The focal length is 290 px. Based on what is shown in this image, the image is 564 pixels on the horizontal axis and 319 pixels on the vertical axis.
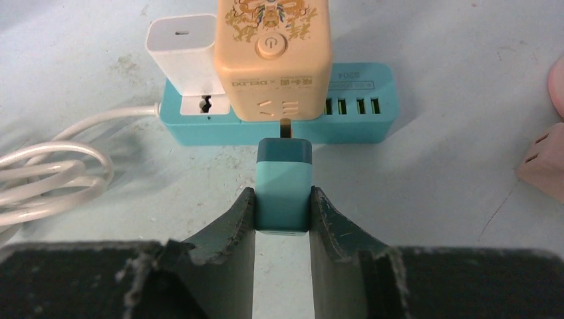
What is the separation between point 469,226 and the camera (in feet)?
0.603

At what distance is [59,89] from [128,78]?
0.059m

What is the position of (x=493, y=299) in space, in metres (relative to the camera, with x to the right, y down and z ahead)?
(0.022, 0.015, 0.030)

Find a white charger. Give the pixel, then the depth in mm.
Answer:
(185, 56), 158 mm

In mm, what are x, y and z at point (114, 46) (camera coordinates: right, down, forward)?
(-153, -101, 254)

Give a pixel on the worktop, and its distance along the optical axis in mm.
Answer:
[433, 200], 191 mm

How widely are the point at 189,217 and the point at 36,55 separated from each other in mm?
216

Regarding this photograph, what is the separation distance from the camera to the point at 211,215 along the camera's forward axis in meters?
0.193

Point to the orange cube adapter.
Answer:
[274,60]

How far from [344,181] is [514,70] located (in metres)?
0.172

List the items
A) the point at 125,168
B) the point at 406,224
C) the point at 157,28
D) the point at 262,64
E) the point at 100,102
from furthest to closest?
the point at 100,102, the point at 125,168, the point at 406,224, the point at 157,28, the point at 262,64

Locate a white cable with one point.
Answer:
(53, 167)

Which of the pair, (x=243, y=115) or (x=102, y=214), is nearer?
(x=243, y=115)

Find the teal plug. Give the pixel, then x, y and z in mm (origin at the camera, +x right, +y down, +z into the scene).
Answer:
[283,187], at (0, 12, 130)

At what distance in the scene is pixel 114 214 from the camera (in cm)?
19.5

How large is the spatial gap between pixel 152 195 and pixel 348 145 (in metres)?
0.143

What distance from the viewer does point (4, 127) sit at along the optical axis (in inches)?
8.88

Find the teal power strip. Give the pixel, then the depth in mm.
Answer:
[352,119], 184 mm

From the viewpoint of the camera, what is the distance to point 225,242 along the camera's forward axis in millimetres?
81

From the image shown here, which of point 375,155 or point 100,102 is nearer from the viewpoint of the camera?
point 375,155

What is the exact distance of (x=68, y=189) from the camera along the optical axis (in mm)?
203

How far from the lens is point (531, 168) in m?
0.183

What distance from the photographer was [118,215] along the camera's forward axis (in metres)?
0.195
